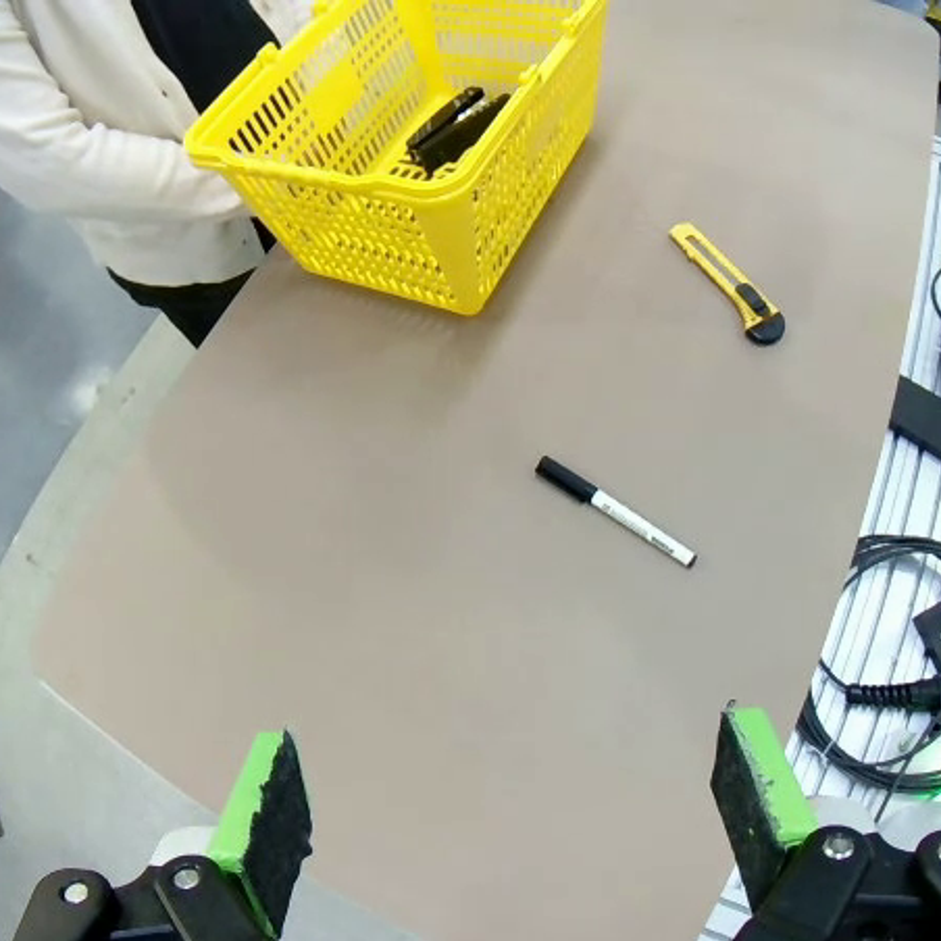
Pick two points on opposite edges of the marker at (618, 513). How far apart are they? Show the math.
Actual size ~ 13.5 cm
Opposite edges: (540, 464), (695, 561)
Size in pixels = sqrt((695 - 540)**2 + (561 - 464)**2) = 183 px
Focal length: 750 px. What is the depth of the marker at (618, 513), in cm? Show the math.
Distance = focal length * actual size / size in pixels = 750 * 13.5 / 183 = 55.3 cm
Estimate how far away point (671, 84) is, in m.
0.730
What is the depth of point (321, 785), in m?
0.502
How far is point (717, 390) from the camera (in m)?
0.574
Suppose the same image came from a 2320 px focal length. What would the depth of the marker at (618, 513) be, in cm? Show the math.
Distance = focal length * actual size / size in pixels = 2320 * 13.5 / 183 = 171.1 cm
